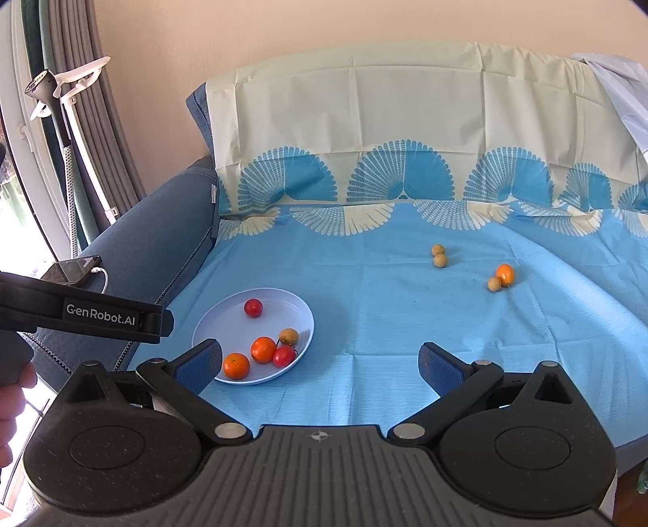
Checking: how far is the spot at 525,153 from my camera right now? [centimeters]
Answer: 58.8 centimeters
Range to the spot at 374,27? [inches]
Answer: 23.5 inches
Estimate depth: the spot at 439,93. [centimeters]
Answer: 59.0 centimeters
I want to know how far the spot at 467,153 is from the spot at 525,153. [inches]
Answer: 6.4 inches
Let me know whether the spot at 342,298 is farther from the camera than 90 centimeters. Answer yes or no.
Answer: no
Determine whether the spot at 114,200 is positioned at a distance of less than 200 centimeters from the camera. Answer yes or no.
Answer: yes
